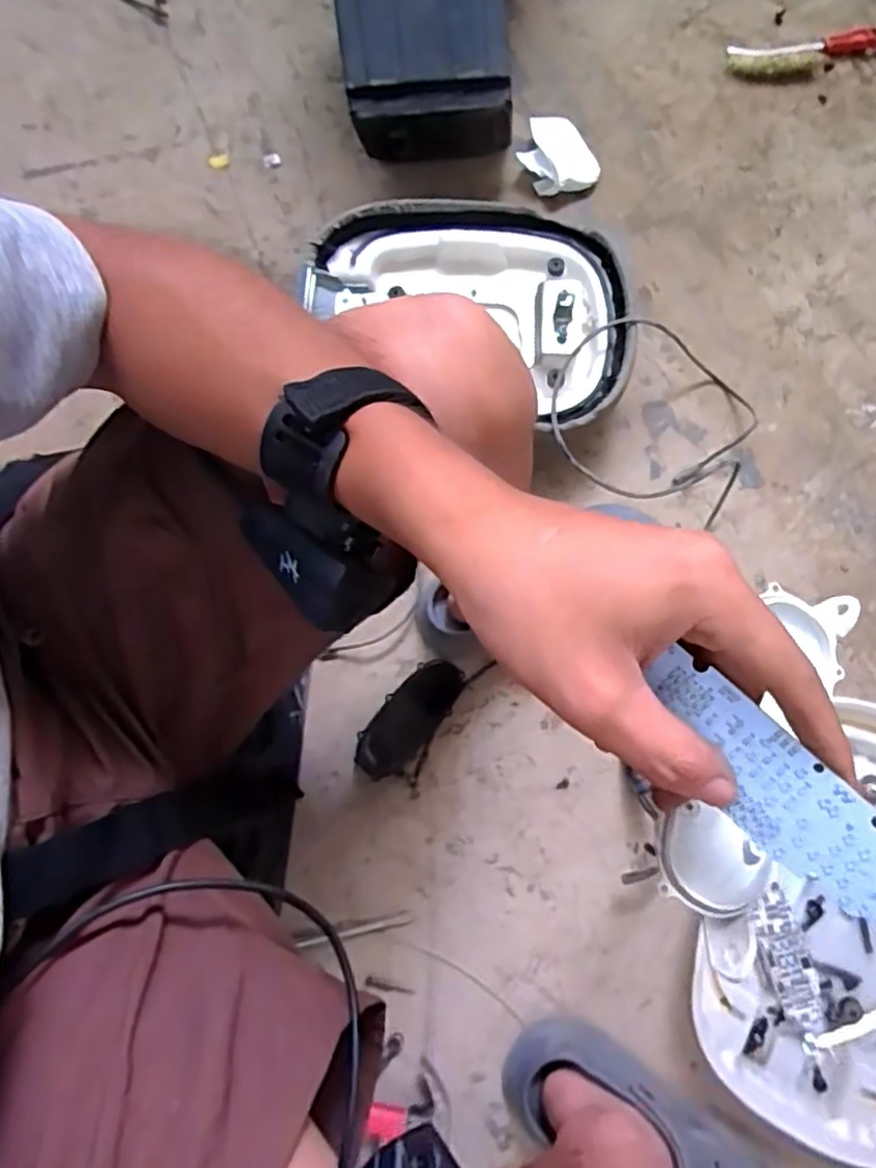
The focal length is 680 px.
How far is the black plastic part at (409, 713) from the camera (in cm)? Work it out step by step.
Endpoints: (453, 664), (367, 776)
Physical size ~ 14.3 cm
Size in the image = sqrt((453 - 367)**2 + (776 - 664)**2) = 141 px
Depth = focal length * physical size / size in the image = 680 * 14.3 / 141 = 69.0 cm
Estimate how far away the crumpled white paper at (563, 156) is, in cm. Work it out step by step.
Endpoints: (517, 158), (597, 159)
Physical size ~ 10.1 cm
Size in the image = sqrt((597 - 517)**2 + (159 - 158)**2) = 80 px
Depth = focal length * physical size / size in the image = 680 * 10.1 / 80 = 85.8 cm
